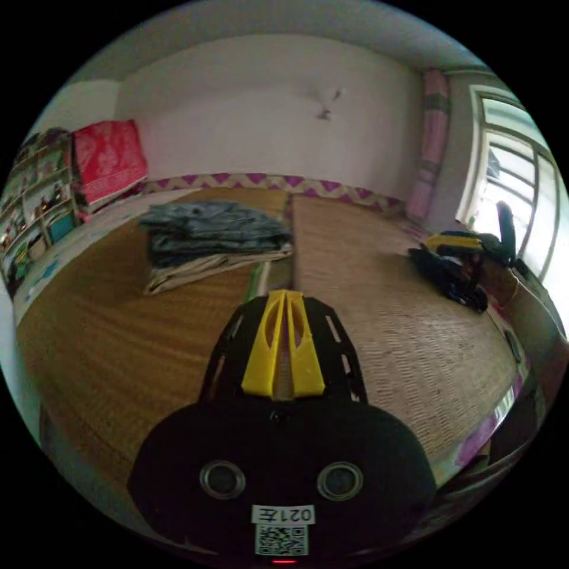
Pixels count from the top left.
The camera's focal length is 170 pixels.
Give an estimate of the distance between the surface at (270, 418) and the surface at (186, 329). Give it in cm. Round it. Somewhere around 30cm.
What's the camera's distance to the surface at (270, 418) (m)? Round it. Estimated at 0.05m.
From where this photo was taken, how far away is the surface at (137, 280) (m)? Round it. It's 0.36m away.
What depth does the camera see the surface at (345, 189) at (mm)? The camera is 1624mm from the surface at (345, 189).
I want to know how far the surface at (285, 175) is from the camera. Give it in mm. Roughly 1554mm.
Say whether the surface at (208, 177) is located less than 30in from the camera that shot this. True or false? false
